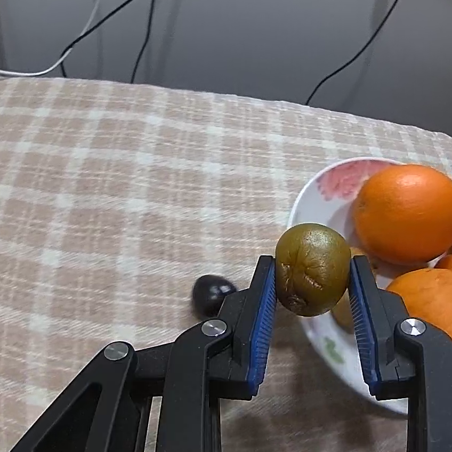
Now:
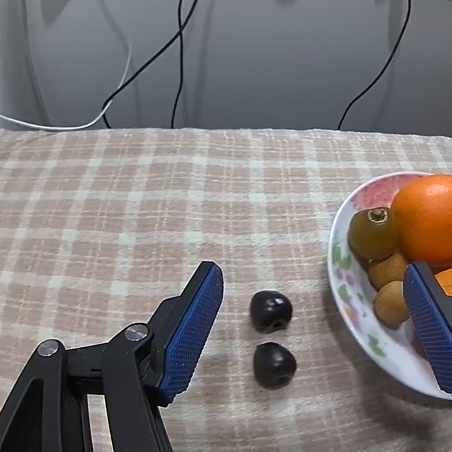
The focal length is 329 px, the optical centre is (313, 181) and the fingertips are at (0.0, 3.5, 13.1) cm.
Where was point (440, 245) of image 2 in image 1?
[409, 242]
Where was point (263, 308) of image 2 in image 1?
[206, 296]
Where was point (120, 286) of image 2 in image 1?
[51, 255]
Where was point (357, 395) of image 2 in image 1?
[307, 401]
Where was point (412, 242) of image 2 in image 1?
[379, 236]
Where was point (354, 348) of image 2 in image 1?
[305, 347]
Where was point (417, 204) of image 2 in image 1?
[391, 194]
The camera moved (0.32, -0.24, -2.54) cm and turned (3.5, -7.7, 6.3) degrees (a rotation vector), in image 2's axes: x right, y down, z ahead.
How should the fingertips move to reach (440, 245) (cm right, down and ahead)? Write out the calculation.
In image 1: (409, 242)
Lens distortion: too large to triangulate
Estimated depth ≈ 19.6 cm
Right of the camera ≈ 8.1 cm
Down from the camera ≈ 4.1 cm
Offset = (right, down, depth) - fingertips = (8.1, 4.1, 19.6) - (0.0, 3.5, 13.1) = (8.1, 0.6, 6.5) cm
Between the fingers? no
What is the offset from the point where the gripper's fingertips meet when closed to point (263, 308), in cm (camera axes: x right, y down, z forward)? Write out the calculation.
In image 1: (206, 296)
Lens distortion: significant, but it mostly cancels in the depth
Corrected for the turn = (206, 296) rotated by (-3.5, 7.7, -6.3) degrees = (265, 324)
Parallax in y = 324 - 308 = 16 px
Pixels from centre = 324 - 181 = 143 px
Depth = (focal length × move down - pixels from centre × move ahead) / parallax = (329 × (-0.24) - 143 × (-2.54)) / 16 = (-78.96 - (-363.22)) / 16 = 284.26 / 16 = 17.8 cm
Right of the camera ≈ -2.9 cm
Down from the camera ≈ 7.3 cm
Offset = (right, down, depth) - fingertips = (-2.9, 7.3, 17.8) - (0.0, 3.5, 13.1) = (-2.9, 3.8, 4.7) cm
Between the fingers? no
